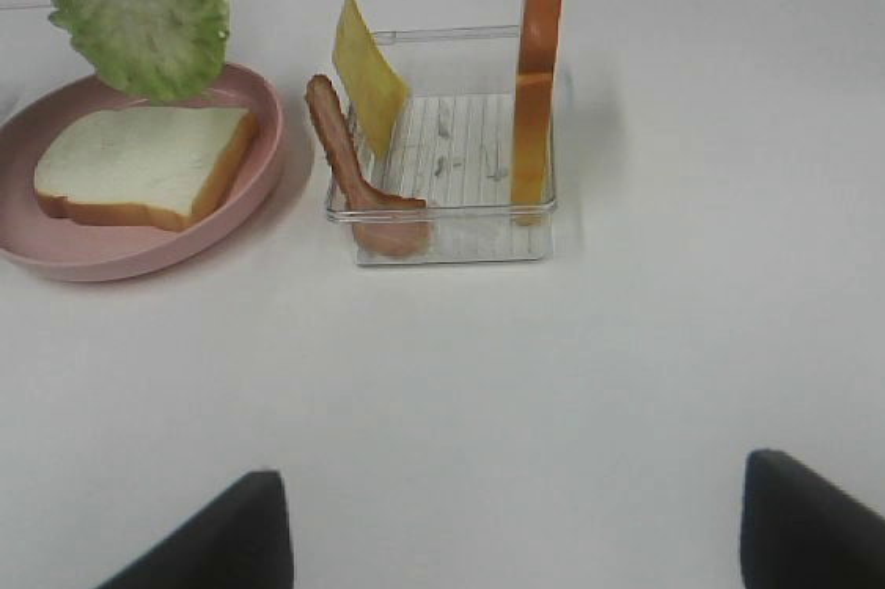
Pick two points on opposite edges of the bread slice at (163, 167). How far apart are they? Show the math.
Physical size ≈ 13.1 cm
Edge pixels: (37, 165), (238, 169)
Size in pixels = √((238 − 37)² + (169 − 165)²) = 201 px
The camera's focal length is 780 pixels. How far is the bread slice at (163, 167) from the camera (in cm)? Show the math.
Depth = focal length × physical size ÷ size in pixels = 780 × 13.1 ÷ 201 = 50.8 cm
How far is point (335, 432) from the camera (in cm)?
40.8
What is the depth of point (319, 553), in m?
0.37
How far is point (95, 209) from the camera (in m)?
0.50
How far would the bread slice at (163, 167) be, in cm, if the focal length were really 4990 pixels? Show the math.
Depth = focal length × physical size ÷ size in pixels = 4990 × 13.1 ÷ 201 = 325.2 cm
